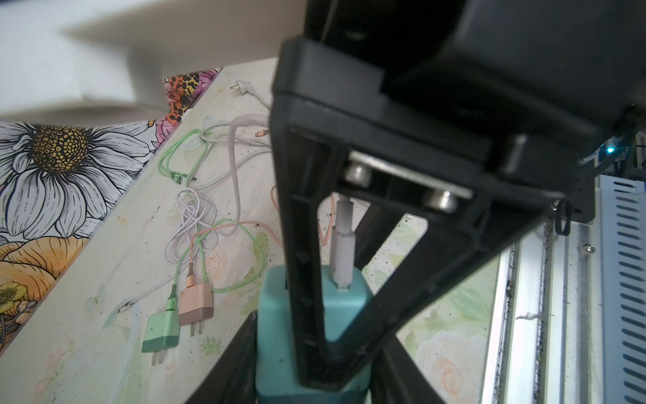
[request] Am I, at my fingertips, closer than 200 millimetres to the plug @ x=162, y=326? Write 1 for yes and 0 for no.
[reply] 0
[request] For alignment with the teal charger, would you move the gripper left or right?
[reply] left
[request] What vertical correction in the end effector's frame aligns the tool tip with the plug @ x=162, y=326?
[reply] down 217 millimetres
